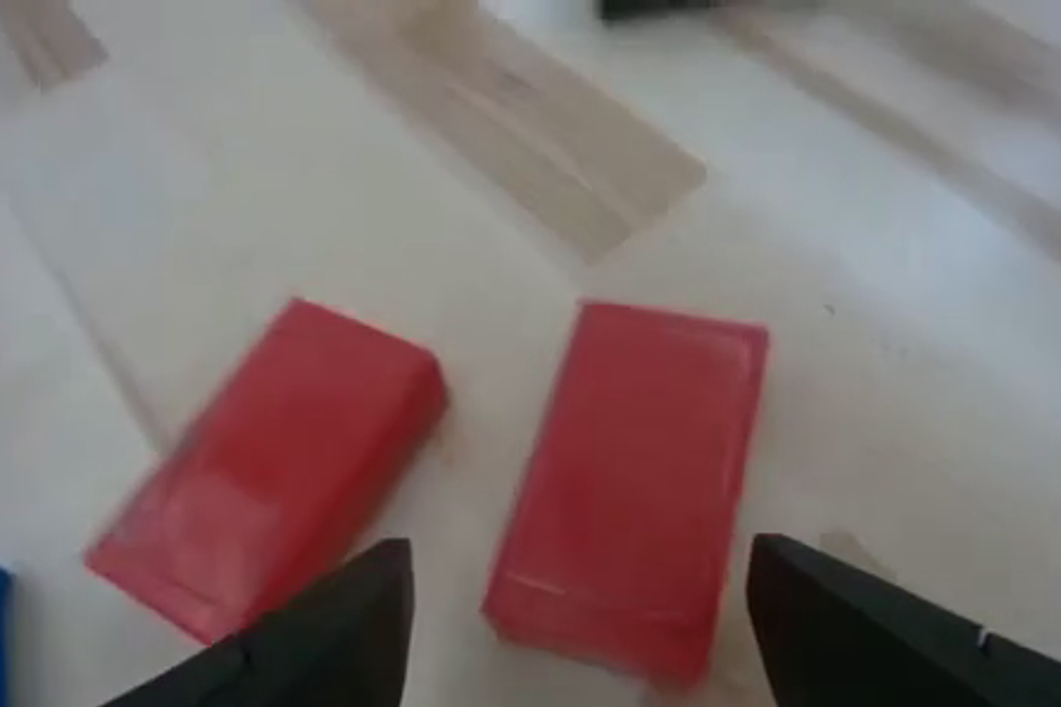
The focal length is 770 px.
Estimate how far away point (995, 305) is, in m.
0.150
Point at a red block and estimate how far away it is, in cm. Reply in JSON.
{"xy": [629, 484], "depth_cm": 12.3}
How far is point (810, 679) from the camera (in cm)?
8.9
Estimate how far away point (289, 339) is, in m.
0.144
